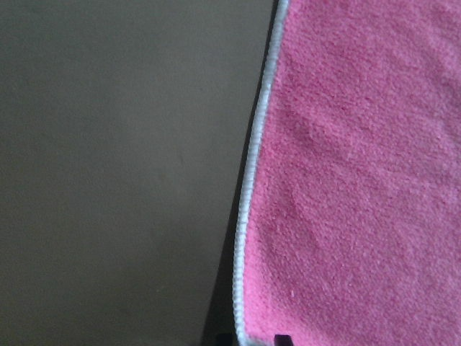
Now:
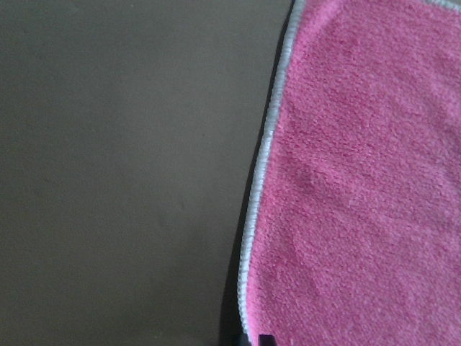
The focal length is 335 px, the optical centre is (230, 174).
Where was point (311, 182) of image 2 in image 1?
[310, 136]
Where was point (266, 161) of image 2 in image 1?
[265, 114]
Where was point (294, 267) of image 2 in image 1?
[293, 220]
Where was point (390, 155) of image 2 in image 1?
[388, 108]
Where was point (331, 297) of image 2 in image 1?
[331, 249]
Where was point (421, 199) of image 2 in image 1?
[419, 152]
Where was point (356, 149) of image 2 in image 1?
[354, 102]
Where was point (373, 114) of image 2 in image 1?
[371, 68]
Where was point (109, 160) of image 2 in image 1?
[104, 114]
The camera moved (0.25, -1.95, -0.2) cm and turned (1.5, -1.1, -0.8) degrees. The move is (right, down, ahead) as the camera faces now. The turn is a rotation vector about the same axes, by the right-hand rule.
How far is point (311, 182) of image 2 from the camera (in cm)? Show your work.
Same point in image 1: (310, 136)
Lens distortion: small
Corrected for the turn = (310, 136) rotated by (-1.5, 1.1, 0.8) degrees = (317, 146)
Parallax in y = 146 - 182 = -36 px
Pixels from centre = 146 - 174 = -28 px
Depth = (focal length * move down - pixels from centre * move ahead) / parallax = (335 * (-1.95) - (-28) * (-0.2)) / (-36) = (-653.25 - 5.6) / (-36) = -658.85 / (-36) = 18.3 cm
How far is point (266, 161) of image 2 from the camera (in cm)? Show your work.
Same point in image 1: (265, 114)
Lens distortion: small
Corrected for the turn = (265, 114) rotated by (-1.5, 1.1, 0.8) degrees = (272, 123)
Parallax in y = 123 - 161 = -38 px
Pixels from centre = 123 - 174 = -51 px
Depth = (focal length * move down - pixels from centre * move ahead) / parallax = (335 * (-1.95) - (-51) * (-0.2)) / (-38) = (-653.25 - 10.2) / (-38) = -663.45 / (-38) = 17.5 cm
